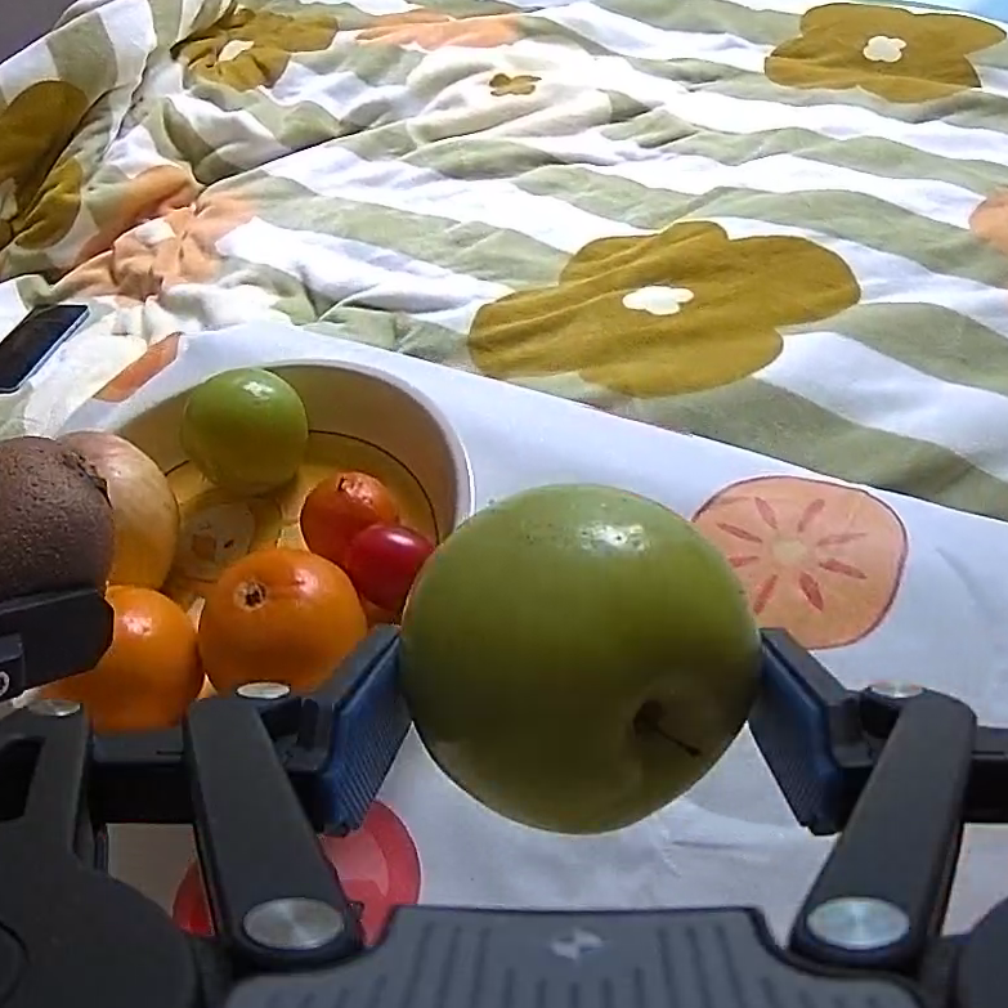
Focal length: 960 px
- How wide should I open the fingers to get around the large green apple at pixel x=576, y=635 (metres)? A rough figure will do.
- 0.05 m.
